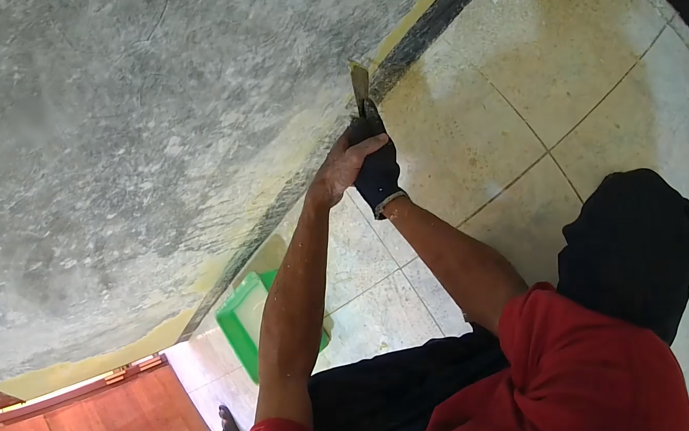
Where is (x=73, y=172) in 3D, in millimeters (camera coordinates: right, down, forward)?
(-330, -56, 282)

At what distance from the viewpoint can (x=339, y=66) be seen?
462 mm

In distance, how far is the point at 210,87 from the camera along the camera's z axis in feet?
1.107

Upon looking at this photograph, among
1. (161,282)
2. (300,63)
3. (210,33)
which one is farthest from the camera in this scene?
(161,282)

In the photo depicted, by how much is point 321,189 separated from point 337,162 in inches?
1.67

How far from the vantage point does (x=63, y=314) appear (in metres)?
0.504

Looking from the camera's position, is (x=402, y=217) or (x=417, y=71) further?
(x=417, y=71)

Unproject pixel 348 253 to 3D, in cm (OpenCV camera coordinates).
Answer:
(1.0, 9.1, 76.5)

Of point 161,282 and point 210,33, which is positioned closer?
point 210,33

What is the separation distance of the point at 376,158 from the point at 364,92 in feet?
0.397

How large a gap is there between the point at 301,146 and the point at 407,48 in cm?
28.2

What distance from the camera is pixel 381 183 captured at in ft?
1.432

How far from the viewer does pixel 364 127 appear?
17.91 inches

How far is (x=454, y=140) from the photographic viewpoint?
1.851 feet

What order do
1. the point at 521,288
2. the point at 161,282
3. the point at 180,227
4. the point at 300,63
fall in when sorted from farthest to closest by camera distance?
the point at 161,282, the point at 180,227, the point at 300,63, the point at 521,288

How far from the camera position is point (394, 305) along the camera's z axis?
0.710 meters

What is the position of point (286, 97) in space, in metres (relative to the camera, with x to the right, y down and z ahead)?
(-0.085, -0.179, 0.450)

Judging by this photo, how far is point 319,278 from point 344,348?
1.707 ft

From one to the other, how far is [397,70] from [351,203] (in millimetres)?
317

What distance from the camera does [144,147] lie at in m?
0.342

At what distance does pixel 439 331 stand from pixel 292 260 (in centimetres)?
43.9

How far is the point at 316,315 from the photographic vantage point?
1.211ft

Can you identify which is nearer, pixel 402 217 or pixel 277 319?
pixel 277 319
